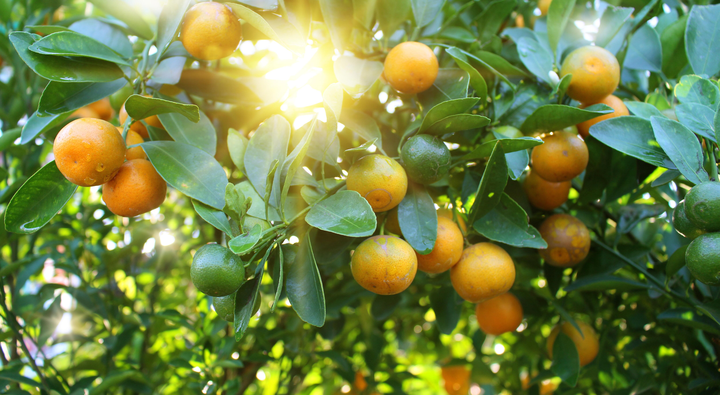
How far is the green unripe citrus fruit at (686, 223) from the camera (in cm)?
67.7
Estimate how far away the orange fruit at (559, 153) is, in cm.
71.2
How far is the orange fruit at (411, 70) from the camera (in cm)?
71.0
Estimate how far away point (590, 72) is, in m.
0.724
